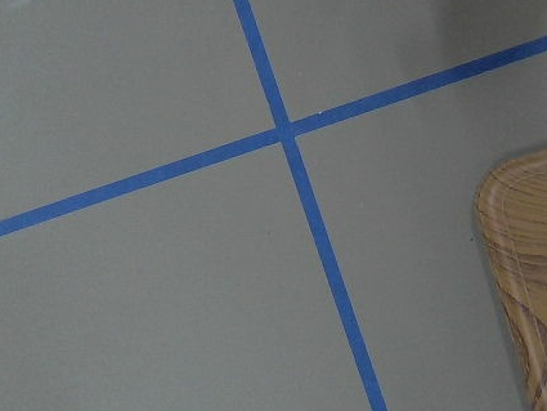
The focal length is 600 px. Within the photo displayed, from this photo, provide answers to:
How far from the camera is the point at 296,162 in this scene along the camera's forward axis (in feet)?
1.336

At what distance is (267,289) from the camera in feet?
1.344

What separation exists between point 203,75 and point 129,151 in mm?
73

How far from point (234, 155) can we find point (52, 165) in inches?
4.91

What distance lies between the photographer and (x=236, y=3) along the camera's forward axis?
1.337 ft

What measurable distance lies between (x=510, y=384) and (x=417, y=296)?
8.7 centimetres

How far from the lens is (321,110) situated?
0.406 meters

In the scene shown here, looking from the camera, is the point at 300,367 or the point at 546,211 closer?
the point at 546,211

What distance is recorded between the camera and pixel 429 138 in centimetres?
40.2

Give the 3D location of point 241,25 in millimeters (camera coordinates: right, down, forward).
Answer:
(-22, -123, 407)

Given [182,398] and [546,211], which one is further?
[182,398]

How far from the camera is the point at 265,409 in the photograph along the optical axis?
41.1 cm

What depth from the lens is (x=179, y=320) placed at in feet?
1.355

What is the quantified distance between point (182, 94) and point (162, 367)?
187mm

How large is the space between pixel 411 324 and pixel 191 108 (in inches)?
8.26

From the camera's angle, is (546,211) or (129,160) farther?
(129,160)

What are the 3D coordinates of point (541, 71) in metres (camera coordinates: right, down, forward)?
(0.183, -0.092, 0.398)

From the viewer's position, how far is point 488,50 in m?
0.399

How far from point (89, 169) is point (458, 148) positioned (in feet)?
0.828

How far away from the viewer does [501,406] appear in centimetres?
40.2

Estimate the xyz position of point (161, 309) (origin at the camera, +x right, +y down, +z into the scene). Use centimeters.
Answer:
(-7.6, 7.1, 41.3)
